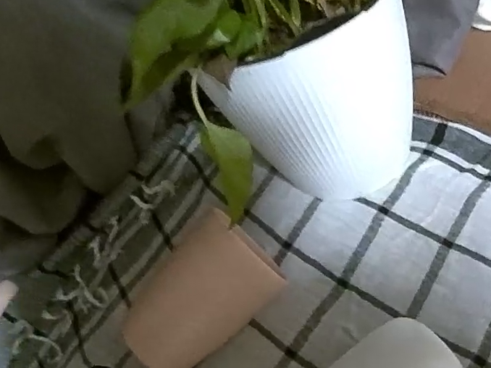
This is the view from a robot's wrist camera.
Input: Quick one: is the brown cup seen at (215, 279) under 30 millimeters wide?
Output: no
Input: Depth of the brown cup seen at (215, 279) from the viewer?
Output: 269 millimeters
